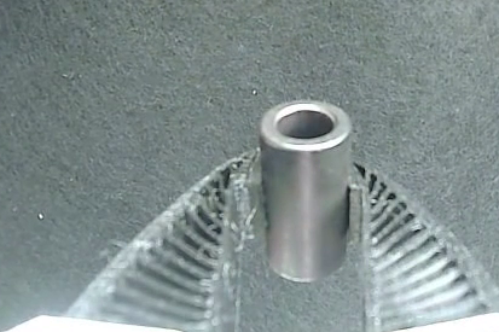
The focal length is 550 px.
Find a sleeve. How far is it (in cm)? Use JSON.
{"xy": [308, 190], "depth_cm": 11.3}
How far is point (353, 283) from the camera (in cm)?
21.1
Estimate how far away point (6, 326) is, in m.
0.19
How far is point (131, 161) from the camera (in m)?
0.20
